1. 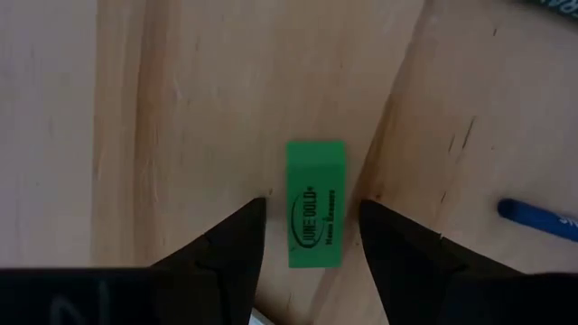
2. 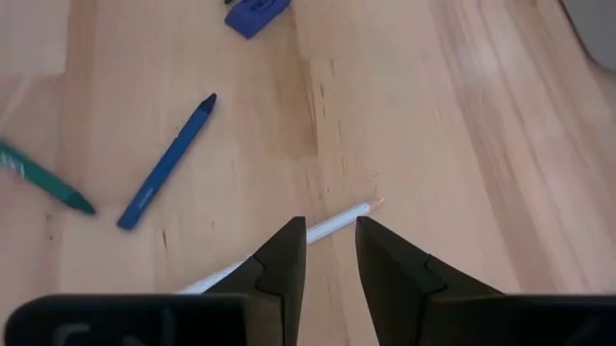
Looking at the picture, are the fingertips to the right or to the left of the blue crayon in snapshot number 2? Right
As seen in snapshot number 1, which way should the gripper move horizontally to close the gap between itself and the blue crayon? Right
